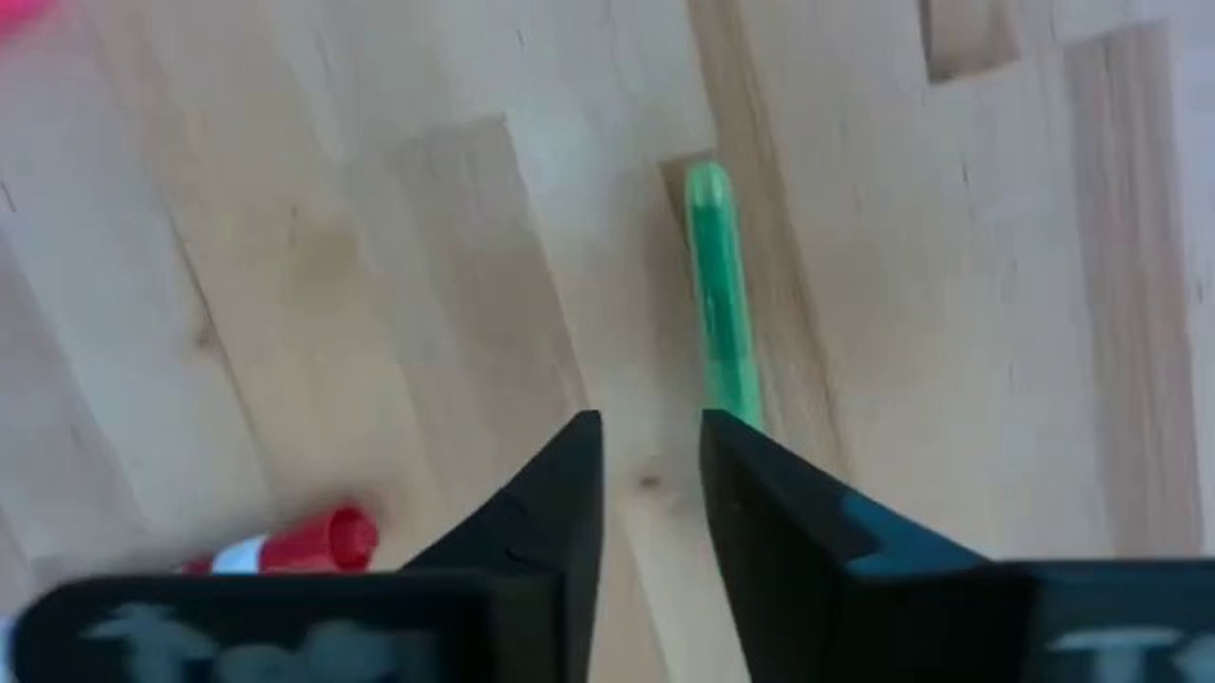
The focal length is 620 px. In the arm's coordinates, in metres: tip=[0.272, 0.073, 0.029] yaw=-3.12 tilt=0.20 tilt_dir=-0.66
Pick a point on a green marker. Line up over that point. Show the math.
Green marker: at (731, 372)
Spot straight below the gripper: (674, 374)
Gap right in the picture ≈ 0.013 m
Gap up in the picture ≈ 0.002 m
Picture right, in the arm's axes = (cos(yaw), sin(yaw)) = (cos(-3.12), sin(-3.12)) = (-1.000, -0.022)
Picture up, in the arm's axes = (-sin(yaw), cos(yaw)) = (0.022, -1.000)
Move = gap right × picture right + gap up × picture up = 0.013 × (-1.000, -0.022) + 0.002 × (0.022, -1.000) = (-0.013, -0.002) m
Target = tip + move = (0.272, 0.073) + (-0.013, -0.002) = (0.259, 0.071) m
Length of the move = √((-0.013)² + (-0.002)²) = 0.013 m
Lined up to begin with (within 0.02 m)? 0.013 < 0.02, so yes
